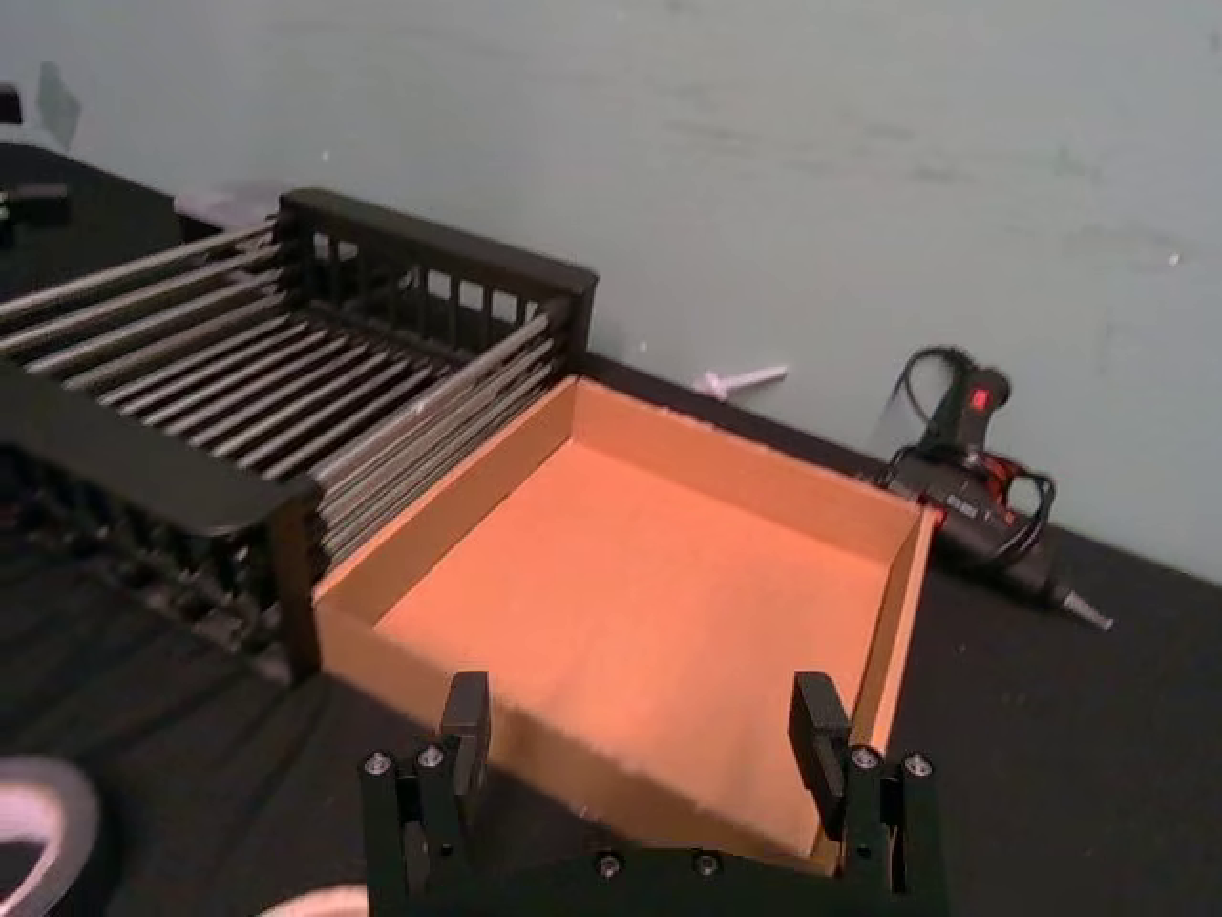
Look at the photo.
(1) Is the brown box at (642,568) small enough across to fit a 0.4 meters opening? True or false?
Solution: true
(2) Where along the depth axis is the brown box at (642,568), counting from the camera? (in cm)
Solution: 35.7
